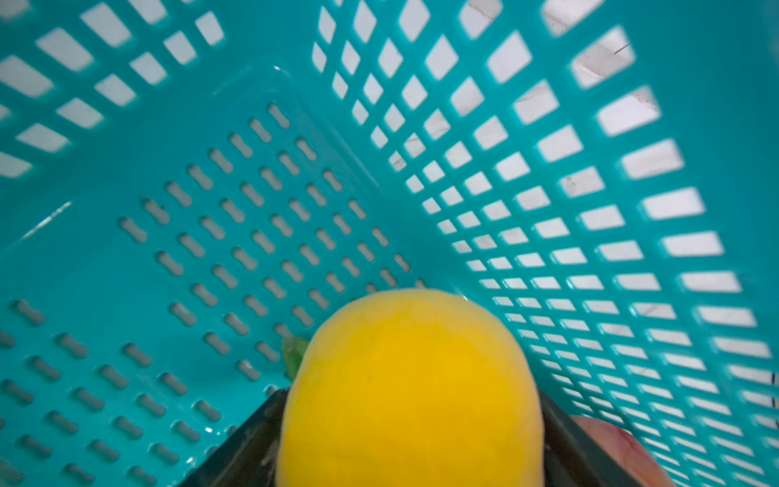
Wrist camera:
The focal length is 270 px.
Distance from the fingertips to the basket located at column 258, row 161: 3.9 in.
